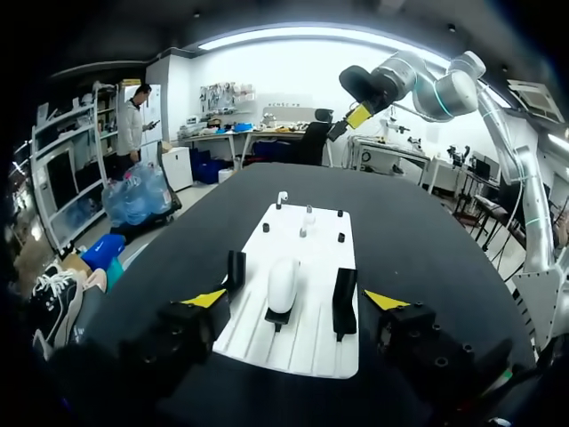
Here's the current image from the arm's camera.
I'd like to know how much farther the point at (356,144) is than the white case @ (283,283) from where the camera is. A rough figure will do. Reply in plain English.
Around 199 cm, I think.

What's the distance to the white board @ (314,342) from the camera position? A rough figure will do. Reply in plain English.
The white board @ (314,342) sits about 15 cm away.

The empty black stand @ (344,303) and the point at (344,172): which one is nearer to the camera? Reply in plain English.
It looks like the empty black stand @ (344,303) is nearer.

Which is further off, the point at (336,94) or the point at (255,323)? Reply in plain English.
I'd go with the point at (336,94).

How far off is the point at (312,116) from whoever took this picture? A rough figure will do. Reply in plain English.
It's about 267 cm away.

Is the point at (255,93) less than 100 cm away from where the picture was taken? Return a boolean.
false

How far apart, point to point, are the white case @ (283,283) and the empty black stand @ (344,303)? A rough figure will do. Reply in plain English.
They're about 6 cm apart.

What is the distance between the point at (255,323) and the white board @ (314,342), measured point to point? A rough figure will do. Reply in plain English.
Estimated: 6 cm.

